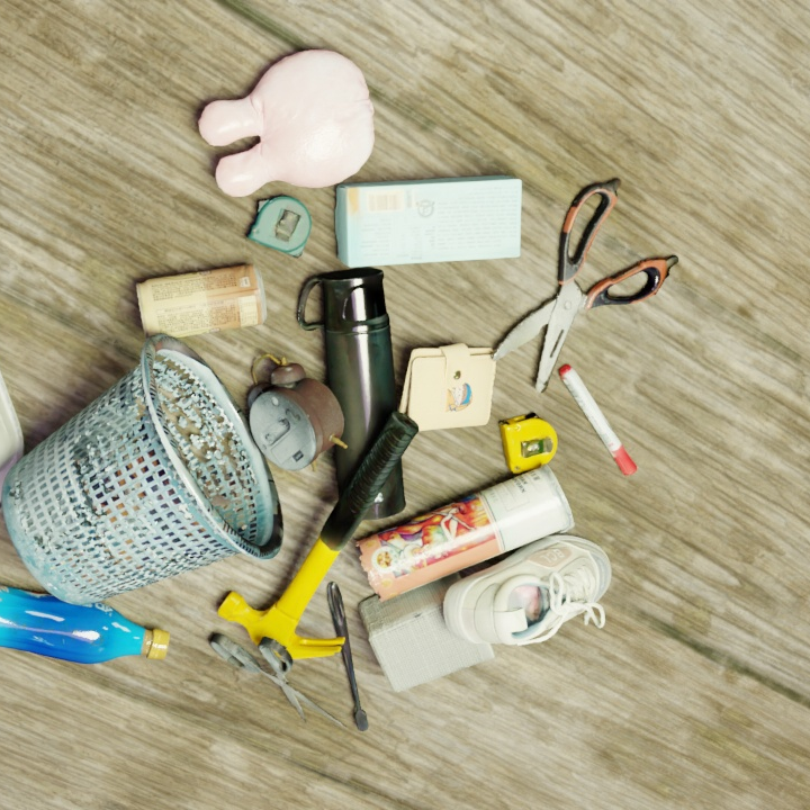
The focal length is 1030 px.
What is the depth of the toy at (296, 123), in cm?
94.3
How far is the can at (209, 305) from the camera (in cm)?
97.4
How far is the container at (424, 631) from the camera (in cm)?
109.2
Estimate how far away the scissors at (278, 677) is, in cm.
109.0
